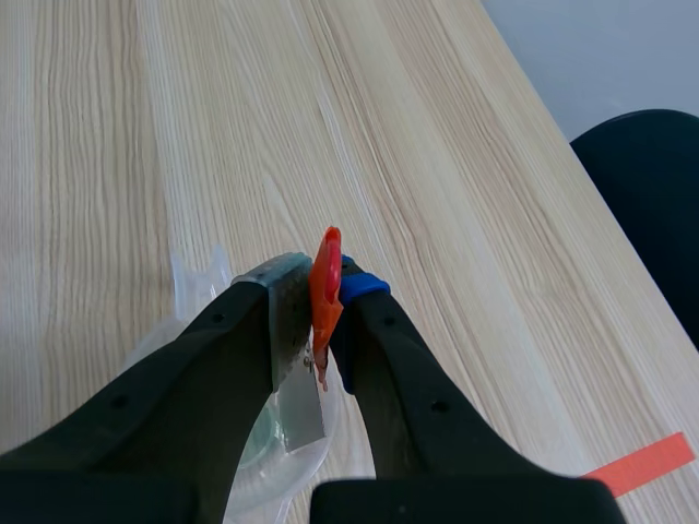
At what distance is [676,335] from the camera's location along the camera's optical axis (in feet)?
1.19

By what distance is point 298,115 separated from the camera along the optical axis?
1.224 ft

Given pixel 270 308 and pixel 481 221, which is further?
pixel 481 221

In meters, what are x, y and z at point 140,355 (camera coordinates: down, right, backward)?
(0.058, -0.131, -0.258)

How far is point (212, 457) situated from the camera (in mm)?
81

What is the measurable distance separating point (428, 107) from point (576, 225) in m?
0.18

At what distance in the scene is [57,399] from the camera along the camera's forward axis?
23.9cm

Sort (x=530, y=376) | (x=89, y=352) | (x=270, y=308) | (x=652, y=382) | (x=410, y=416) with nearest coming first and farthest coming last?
(x=410, y=416), (x=270, y=308), (x=89, y=352), (x=530, y=376), (x=652, y=382)

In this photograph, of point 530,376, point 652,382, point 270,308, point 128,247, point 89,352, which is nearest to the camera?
point 270,308

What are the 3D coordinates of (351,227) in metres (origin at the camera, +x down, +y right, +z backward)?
(-0.025, -0.004, -0.335)

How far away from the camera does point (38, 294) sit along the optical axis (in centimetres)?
26.0

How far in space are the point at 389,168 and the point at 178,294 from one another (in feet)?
0.65

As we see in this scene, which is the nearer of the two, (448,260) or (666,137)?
(448,260)

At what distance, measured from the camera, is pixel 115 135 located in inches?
12.68

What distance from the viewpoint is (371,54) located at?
0.43 m

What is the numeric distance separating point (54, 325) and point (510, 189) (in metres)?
0.37

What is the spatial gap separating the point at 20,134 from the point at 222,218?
0.16 m

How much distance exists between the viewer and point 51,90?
32.6 cm

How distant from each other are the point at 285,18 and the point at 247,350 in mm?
425

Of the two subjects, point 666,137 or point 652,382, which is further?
point 666,137

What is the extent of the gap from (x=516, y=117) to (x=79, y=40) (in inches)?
16.12

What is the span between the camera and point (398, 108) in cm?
40.5

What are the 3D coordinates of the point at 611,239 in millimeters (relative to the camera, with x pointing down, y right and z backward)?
(-19, 238, -395)
